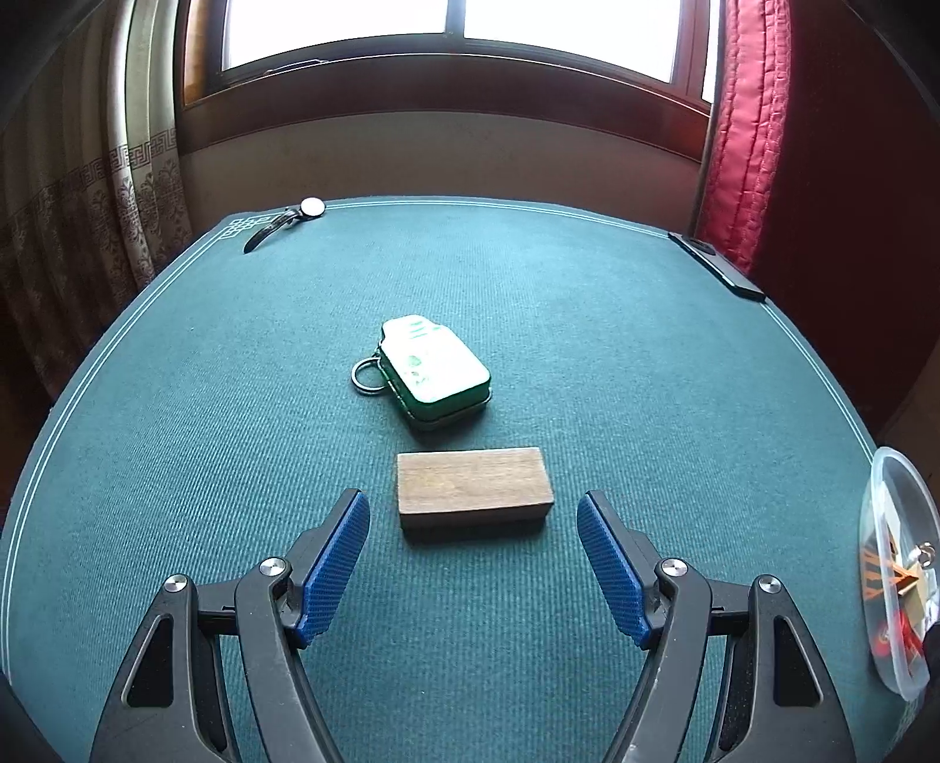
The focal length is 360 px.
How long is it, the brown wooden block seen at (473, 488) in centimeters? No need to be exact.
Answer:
I'd put the brown wooden block seen at (473, 488) at 6 cm.
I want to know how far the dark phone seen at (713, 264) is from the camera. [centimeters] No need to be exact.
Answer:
Roughly 37 cm from the viewpoint.
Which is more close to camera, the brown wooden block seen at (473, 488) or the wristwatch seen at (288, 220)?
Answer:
The brown wooden block is nearer.
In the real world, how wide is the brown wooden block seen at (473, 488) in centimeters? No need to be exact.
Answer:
About 3 cm.
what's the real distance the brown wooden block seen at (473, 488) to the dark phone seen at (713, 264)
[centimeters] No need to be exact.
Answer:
It comes to 44 cm.
